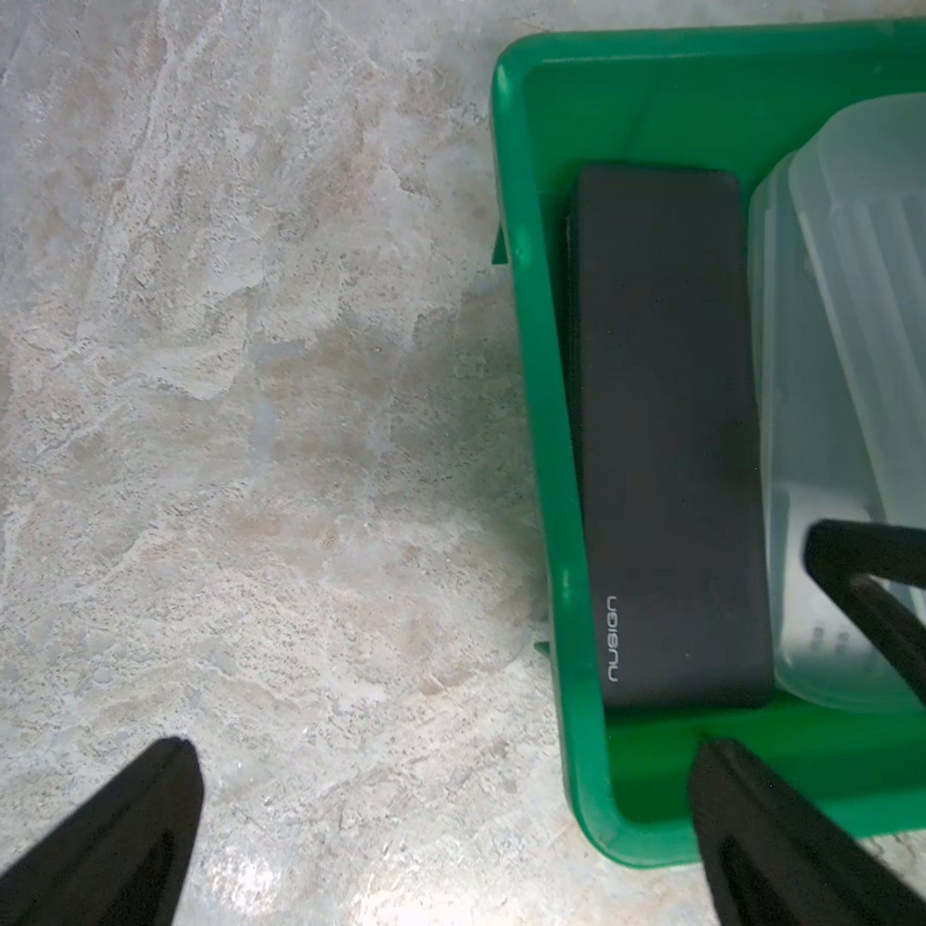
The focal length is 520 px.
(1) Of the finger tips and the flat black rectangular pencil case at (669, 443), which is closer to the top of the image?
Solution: the flat black rectangular pencil case at (669, 443)
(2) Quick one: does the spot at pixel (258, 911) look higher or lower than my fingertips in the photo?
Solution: lower
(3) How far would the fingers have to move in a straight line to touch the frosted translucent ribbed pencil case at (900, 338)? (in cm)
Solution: 22.4
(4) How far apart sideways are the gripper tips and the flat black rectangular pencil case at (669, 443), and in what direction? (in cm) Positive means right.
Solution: +8.4
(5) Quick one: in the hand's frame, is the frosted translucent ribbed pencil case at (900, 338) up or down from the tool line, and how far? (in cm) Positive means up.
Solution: +3.9
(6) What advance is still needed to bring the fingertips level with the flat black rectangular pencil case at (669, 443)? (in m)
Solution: 0.116
